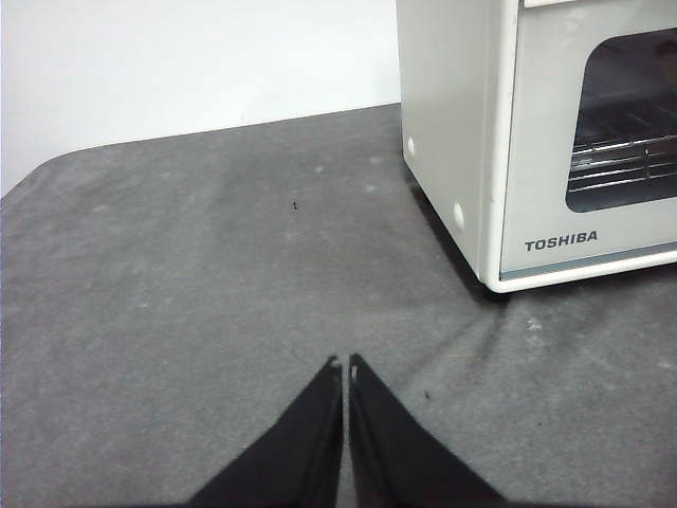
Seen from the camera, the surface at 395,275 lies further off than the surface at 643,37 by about 13.8 cm.
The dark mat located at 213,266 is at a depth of 39.3 cm.
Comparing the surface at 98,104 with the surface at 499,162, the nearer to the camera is the surface at 499,162.
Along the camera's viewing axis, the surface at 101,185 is 57.3 cm out.
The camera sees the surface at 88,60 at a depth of 62.7 cm.
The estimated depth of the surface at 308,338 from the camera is 30.7 cm.
